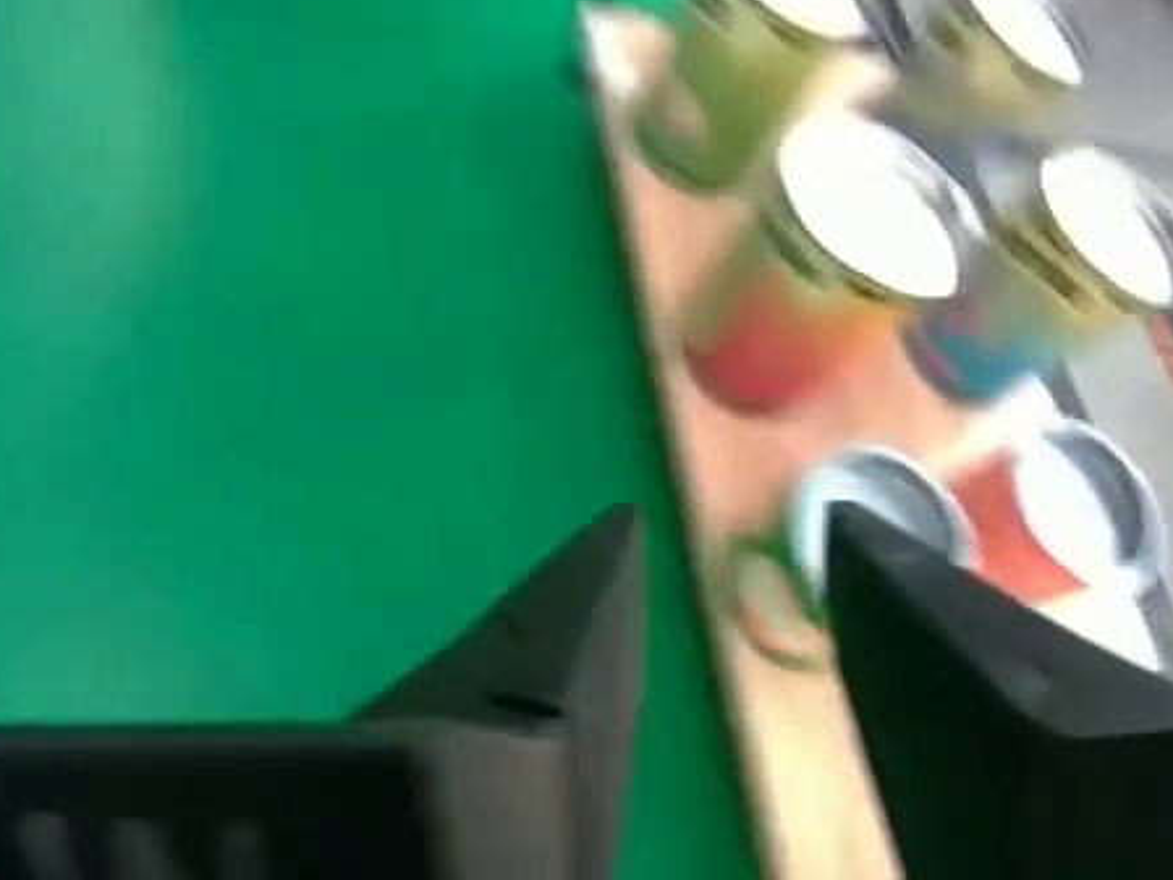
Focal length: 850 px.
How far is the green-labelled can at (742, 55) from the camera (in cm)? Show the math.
True span ≈ 5.6 cm
Endpoints: (677, 26), (808, 84)
Span in the image = √((808 − 677)² + (84 − 26)²) = 143 px
Distance = focal length × true span / span in the image = 850 × 5.6 / 143 = 33.3 cm
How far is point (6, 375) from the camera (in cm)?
28.7
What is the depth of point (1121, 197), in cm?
33.3
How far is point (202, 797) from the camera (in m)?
0.03
